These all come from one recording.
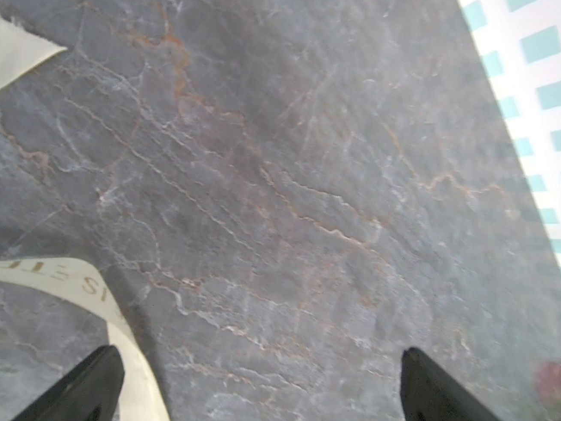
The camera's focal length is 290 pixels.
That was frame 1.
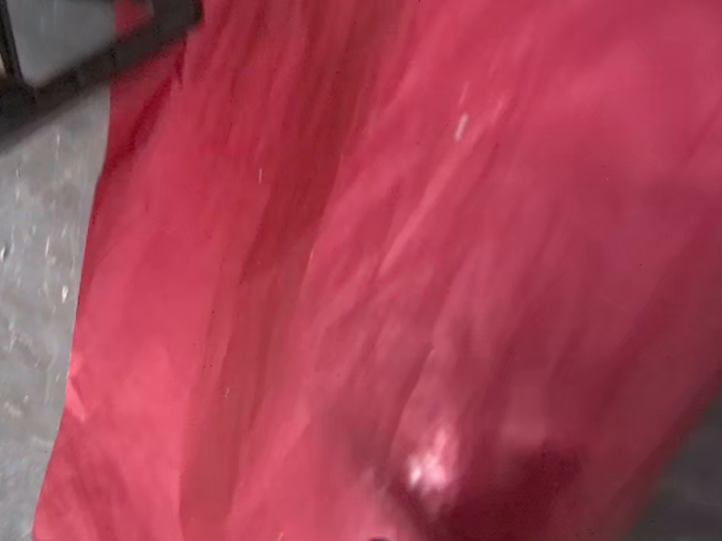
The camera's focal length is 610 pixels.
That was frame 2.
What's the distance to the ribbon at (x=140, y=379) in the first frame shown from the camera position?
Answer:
132 mm
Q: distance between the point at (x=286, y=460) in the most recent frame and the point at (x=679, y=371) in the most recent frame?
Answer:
93 mm
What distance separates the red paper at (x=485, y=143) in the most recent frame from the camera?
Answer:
152 mm
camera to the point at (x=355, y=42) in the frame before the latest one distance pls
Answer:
224 mm
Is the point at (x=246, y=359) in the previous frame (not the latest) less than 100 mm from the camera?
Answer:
No
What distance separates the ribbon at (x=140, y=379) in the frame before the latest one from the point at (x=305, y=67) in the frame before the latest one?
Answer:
195 mm
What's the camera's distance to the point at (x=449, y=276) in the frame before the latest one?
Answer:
290 mm
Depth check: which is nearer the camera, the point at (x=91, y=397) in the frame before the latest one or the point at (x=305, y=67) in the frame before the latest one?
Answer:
The point at (x=91, y=397) in the frame before the latest one
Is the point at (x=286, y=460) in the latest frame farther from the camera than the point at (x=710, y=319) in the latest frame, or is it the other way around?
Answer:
The point at (x=286, y=460) in the latest frame
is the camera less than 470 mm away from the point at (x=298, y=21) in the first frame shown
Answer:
Yes
